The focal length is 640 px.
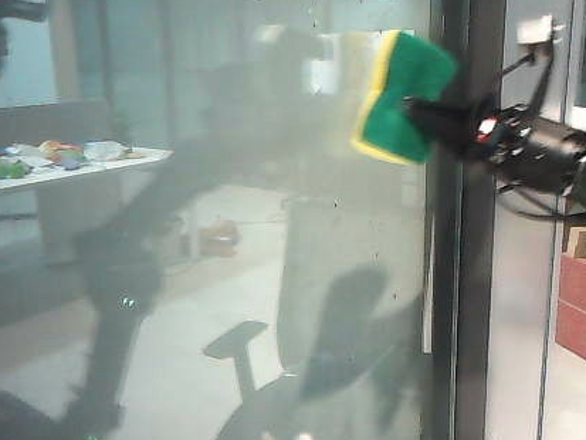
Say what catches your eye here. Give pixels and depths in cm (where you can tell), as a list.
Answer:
- sponge [397, 97]: 55.2 cm
- glass [165, 224]
- office chair [307, 395]
- dark vertical frame bar [468, 295]: 77.4 cm

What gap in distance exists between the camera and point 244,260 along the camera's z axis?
67.8 cm

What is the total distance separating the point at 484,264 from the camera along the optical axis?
2.462 ft

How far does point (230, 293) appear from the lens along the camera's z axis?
689 mm

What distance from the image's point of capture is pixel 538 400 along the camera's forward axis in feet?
3.00

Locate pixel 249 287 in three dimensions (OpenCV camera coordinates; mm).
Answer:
(-46, 71, 686)

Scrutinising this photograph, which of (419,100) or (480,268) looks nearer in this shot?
(419,100)

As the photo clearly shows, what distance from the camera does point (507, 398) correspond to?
83.8 cm

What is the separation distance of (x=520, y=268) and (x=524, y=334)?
0.331ft

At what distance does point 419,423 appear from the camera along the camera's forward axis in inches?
34.00

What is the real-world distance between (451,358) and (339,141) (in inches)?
12.85

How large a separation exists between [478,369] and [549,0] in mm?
458

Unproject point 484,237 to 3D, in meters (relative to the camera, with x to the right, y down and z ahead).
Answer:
(0.225, 0.021, 0.742)

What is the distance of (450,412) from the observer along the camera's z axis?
828mm

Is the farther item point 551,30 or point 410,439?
point 410,439

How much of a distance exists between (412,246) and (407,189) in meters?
0.07

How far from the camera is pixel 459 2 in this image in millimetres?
718
